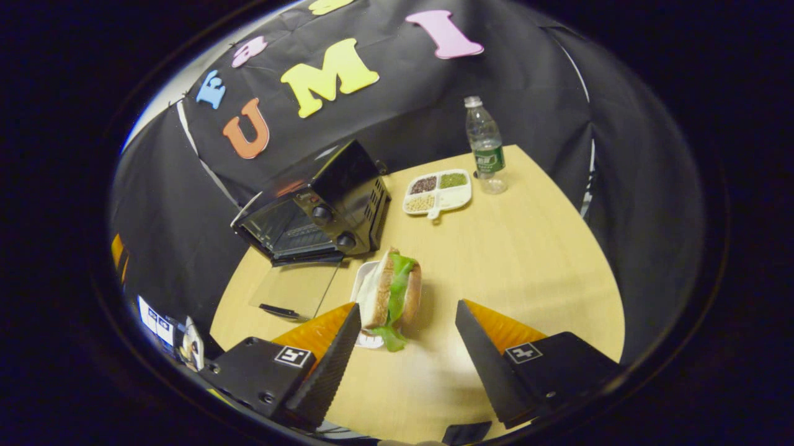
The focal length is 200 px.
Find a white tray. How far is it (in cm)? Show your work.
Location: (450, 197)
Opposite edges: (403, 202), (471, 187)
Size in pixels = √((471 - 403)² + (202 - 187)²) = 70 px
Physical size ≈ 16.2 cm
Depth = focal length · physical size / size in pixels = 200 · 16.2 / 70 = 46.3 cm
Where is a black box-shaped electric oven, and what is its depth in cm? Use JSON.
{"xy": [326, 211], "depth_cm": 29.8}
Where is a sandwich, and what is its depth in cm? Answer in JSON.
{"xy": [389, 292], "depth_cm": 18.6}
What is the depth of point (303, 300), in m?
0.37
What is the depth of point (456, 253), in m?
0.32
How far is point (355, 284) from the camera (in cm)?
28.9
